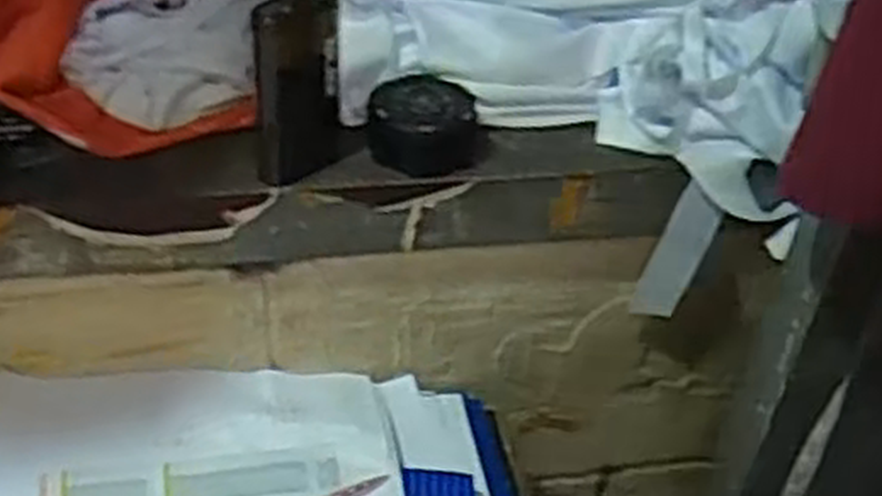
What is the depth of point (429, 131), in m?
0.576
